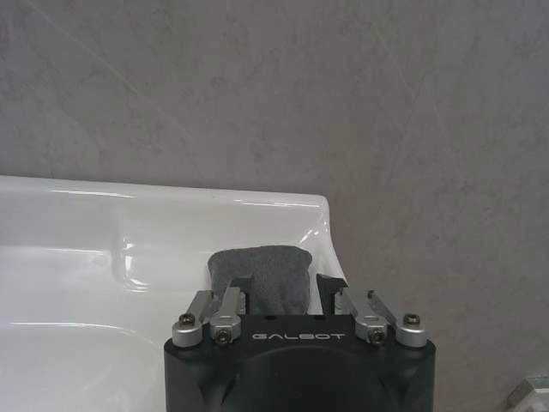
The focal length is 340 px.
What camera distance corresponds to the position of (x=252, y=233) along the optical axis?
0.354 m

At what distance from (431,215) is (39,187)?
0.446 m

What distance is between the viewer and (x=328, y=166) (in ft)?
1.222

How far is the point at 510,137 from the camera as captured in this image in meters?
0.383

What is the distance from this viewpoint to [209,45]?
0.953 ft

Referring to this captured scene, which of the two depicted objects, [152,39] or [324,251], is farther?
[324,251]

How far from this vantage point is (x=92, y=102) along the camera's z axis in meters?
0.303

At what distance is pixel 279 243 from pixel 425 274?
0.262m

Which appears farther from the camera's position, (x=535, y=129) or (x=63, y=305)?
(x=535, y=129)

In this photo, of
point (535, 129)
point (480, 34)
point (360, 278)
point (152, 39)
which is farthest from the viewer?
point (360, 278)

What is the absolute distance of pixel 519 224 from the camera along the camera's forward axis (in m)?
0.459

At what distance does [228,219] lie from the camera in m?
0.350

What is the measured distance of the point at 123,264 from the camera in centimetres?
33.5

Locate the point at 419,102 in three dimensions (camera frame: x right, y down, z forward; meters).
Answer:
(0.156, -0.110, 0.347)

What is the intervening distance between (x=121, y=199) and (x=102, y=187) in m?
0.022

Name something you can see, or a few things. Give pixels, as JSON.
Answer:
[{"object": "towel", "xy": [262, 273]}]

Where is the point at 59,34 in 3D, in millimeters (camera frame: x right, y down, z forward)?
(-172, -142, 271)

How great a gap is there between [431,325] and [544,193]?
0.263 metres
